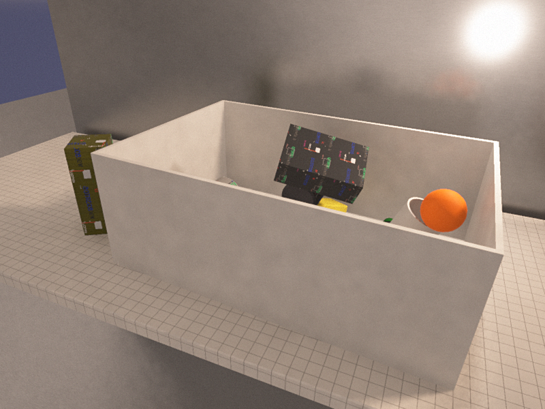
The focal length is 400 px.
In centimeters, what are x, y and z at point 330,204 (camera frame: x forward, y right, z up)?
(84.9, 12.5, 0.1)

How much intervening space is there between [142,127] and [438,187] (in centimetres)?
93.6

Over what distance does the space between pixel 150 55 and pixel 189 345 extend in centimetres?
90.1

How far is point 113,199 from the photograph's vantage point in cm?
66.8

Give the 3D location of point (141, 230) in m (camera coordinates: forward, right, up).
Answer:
(0.670, -0.222, -0.043)

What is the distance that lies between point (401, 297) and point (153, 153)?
523 millimetres

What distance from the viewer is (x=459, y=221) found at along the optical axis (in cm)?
58.9

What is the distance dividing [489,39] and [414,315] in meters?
0.65

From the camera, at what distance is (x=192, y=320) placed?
625mm

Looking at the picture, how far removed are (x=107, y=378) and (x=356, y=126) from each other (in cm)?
130.9

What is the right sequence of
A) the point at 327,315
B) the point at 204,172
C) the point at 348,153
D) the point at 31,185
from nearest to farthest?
the point at 327,315 < the point at 348,153 < the point at 204,172 < the point at 31,185

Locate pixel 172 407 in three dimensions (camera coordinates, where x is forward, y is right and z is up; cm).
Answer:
(138.5, -35.1, -71.0)

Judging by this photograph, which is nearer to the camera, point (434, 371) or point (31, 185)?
point (434, 371)

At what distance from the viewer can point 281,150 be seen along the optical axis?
941 mm

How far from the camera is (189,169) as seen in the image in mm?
889

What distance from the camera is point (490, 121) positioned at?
0.90m

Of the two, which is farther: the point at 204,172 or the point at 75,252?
the point at 204,172

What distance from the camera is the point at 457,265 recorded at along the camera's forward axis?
0.45 m

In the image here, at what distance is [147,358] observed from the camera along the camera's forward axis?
1.56 m

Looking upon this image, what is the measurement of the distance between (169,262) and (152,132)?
254 mm

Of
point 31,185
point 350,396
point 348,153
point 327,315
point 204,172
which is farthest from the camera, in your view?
point 31,185

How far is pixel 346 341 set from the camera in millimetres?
572
